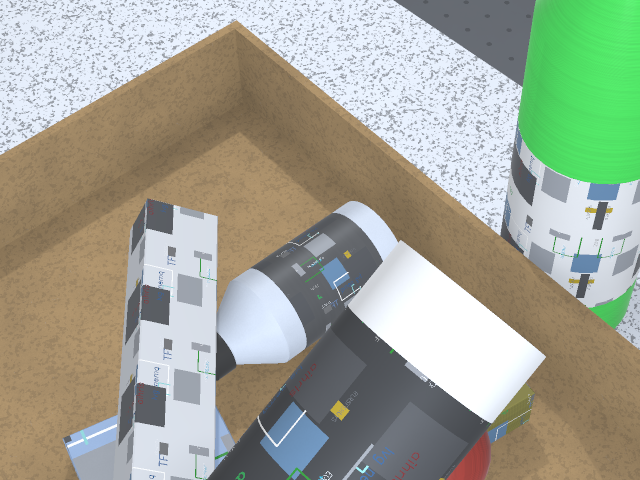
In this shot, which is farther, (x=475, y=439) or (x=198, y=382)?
(x=198, y=382)

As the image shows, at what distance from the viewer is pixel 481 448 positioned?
0.626m

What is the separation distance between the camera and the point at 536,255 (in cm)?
71.0

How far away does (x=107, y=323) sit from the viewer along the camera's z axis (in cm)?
78.0

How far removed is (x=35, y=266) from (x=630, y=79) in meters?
0.419

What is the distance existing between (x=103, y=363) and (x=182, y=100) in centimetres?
20.2

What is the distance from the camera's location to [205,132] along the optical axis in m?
0.882

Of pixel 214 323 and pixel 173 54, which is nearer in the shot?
pixel 214 323

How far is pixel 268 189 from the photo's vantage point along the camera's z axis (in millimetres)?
847

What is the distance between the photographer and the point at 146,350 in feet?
2.153

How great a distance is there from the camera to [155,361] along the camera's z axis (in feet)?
2.148

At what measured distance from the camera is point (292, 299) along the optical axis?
0.720 meters

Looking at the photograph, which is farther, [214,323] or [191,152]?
[191,152]

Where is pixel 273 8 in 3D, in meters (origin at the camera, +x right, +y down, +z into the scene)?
(-0.037, -0.185, 0.968)

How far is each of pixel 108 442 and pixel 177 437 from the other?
0.259 ft

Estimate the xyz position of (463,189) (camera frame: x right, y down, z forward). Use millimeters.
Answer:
(100, -35, 847)

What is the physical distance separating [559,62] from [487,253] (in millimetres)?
169

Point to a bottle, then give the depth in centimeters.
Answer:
(299, 289), 72.3 centimeters
